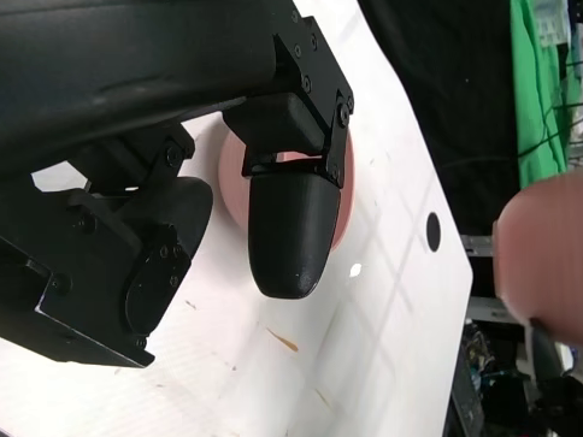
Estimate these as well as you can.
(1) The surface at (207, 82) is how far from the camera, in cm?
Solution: ~7.8 cm
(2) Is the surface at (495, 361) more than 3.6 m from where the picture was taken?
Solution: No
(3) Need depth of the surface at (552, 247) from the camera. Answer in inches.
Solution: ~10.9 in
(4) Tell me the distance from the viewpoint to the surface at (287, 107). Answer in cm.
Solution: ~11.1 cm
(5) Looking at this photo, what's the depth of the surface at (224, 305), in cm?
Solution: ~34.4 cm
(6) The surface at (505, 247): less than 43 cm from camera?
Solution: Yes
